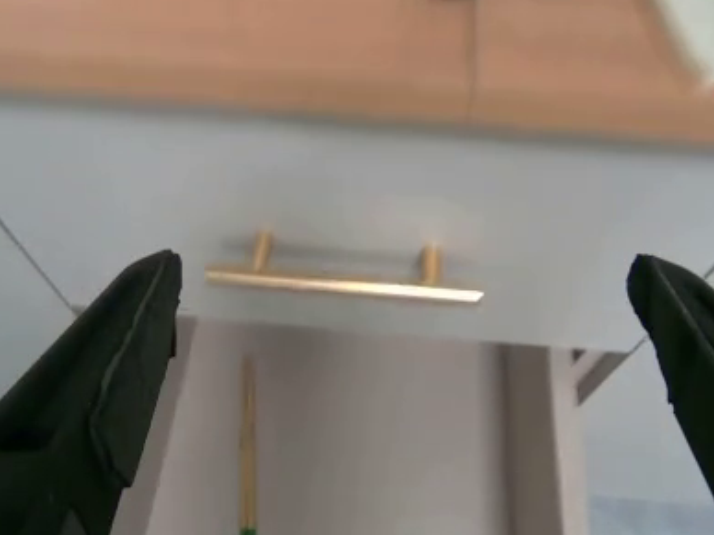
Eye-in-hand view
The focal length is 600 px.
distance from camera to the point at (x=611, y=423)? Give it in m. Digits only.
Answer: 0.57
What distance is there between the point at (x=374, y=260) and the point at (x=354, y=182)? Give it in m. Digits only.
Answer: 0.07
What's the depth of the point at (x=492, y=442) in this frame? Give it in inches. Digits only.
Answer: 22
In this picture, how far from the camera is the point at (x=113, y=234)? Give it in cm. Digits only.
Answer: 35
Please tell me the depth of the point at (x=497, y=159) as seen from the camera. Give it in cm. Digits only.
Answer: 28
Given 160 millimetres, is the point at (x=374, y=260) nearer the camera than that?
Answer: no
